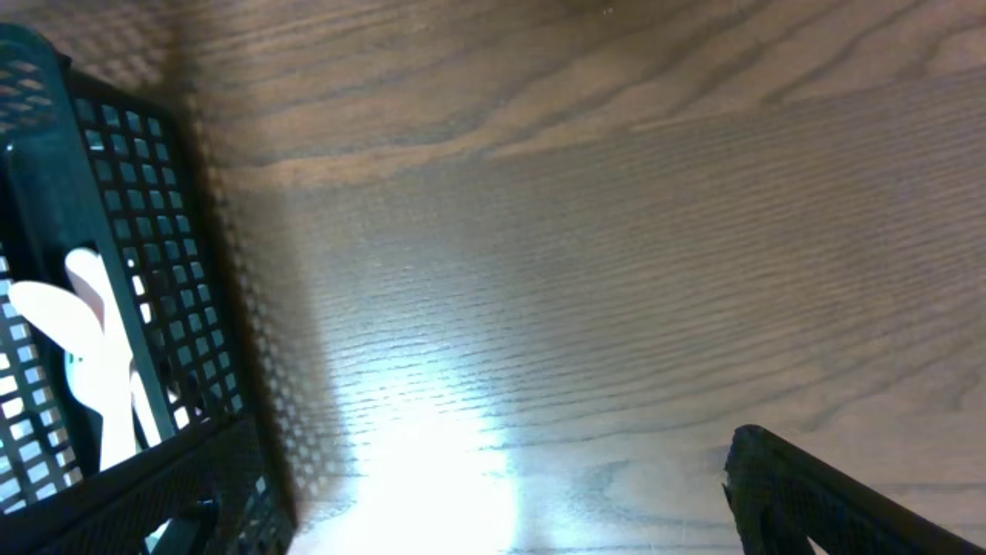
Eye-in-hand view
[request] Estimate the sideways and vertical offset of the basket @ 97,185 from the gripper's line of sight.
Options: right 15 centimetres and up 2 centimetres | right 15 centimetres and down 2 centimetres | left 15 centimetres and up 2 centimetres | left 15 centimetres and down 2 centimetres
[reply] left 15 centimetres and up 2 centimetres
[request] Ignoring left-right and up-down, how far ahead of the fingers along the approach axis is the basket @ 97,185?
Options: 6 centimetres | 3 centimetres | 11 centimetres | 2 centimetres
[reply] 11 centimetres
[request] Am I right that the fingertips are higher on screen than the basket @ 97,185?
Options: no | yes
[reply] no
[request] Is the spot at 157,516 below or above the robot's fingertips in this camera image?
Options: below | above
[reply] below
